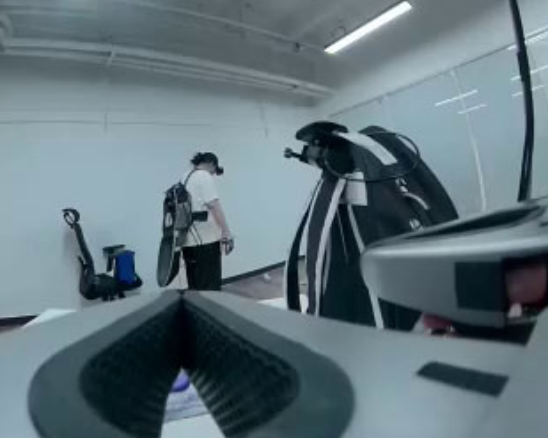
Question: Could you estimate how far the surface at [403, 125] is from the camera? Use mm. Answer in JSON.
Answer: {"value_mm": 3933}

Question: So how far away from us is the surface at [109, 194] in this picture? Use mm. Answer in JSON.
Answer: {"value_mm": 2406}

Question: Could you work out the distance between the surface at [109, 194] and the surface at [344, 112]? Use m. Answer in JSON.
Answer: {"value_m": 4.024}

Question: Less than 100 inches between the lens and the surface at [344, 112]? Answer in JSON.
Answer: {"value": false}

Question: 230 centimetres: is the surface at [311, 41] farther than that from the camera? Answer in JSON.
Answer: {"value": true}

